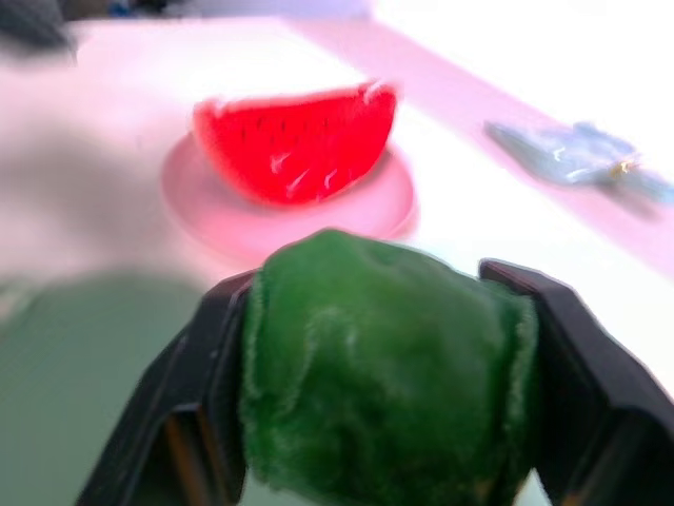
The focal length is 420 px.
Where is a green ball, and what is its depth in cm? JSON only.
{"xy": [390, 390], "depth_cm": 5.9}
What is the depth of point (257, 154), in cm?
28.7
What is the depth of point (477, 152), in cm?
42.0
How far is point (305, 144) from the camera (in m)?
0.303
